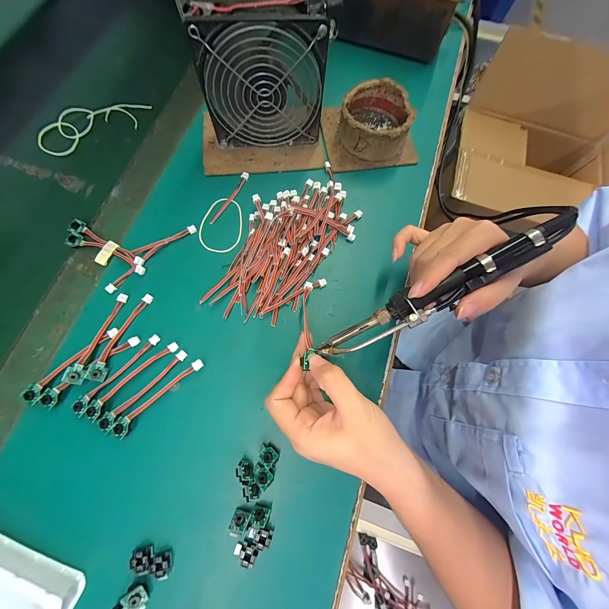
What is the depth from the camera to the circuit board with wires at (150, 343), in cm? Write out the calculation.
Edge pixels: (74, 413), (156, 334)
Real size across the view ~ 10.4 cm
Apparent size = sqrt((156 - 74)**2 + (413 - 334)**2) = 114 px
Focal length ~ 270 px
Depth = focal length * real size / apparent size = 270 * 10.4 / 114 = 24.6 cm
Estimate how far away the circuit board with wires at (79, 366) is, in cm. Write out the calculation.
Edge pixels: (121, 293), (68, 384)
Real size across the view ~ 9.8 cm
Apparent size = sqrt((121 - 68)**2 + (384 - 293)**2) = 105 px
Depth = focal length * real size / apparent size = 270 * 9.8 / 105 = 25.2 cm
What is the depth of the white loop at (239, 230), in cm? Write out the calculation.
Edge pixels: (220, 198), (220, 254)
Real size across the view ~ 6.2 cm
Apparent size = 254 - 198 = 56 px
Depth = focal length * real size / apparent size = 270 * 6.2 / 56 = 29.9 cm
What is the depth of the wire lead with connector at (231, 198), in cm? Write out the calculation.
Edge pixels: (247, 172), (211, 224)
Real size across the view ~ 7.3 cm
Apparent size = sqrt((247 - 211)**2 + (224 - 172)**2) = 63 px
Depth = focal length * real size / apparent size = 270 * 7.3 / 63 = 31.3 cm
